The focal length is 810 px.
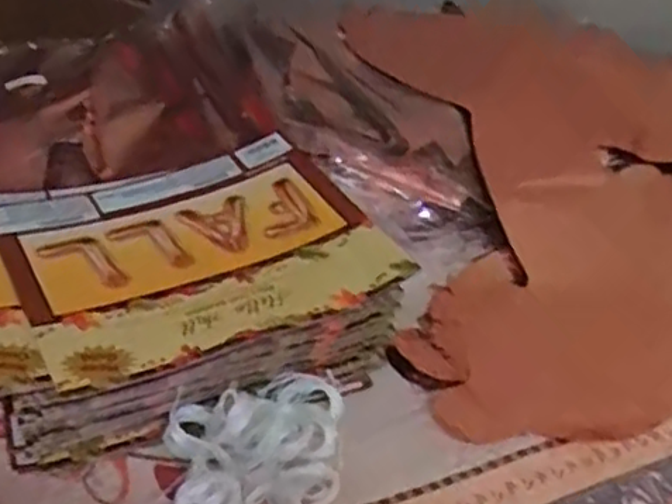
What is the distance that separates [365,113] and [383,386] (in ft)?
0.66

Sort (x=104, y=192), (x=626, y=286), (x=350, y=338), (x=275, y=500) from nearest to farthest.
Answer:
1. (x=275, y=500)
2. (x=350, y=338)
3. (x=104, y=192)
4. (x=626, y=286)

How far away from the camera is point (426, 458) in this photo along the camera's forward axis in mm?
429

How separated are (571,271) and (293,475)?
25.3 cm

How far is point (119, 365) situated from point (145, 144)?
0.859 feet

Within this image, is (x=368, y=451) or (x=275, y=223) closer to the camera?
(x=368, y=451)

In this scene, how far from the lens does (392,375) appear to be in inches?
18.53

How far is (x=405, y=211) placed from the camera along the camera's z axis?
56.7 centimetres

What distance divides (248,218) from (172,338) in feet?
0.36

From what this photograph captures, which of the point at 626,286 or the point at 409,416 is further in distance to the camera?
the point at 626,286

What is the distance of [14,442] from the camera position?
1.334 feet

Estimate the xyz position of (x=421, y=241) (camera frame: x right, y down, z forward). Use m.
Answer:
(0.060, -0.007, 0.565)

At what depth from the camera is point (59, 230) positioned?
45.1 centimetres

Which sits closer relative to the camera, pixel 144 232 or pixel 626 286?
pixel 144 232

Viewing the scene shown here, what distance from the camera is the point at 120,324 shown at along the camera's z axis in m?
0.39

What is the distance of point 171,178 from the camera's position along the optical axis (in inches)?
19.77

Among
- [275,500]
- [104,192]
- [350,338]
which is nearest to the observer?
[275,500]

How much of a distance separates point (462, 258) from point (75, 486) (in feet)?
0.98

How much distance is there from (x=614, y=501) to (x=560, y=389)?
0.266 feet

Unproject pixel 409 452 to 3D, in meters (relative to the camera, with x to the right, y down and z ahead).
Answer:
(0.039, 0.106, 0.430)

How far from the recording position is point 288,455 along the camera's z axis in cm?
40.2

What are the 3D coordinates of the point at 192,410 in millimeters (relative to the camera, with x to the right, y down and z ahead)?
(-74, 82, 416)

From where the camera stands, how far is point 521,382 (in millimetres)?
482
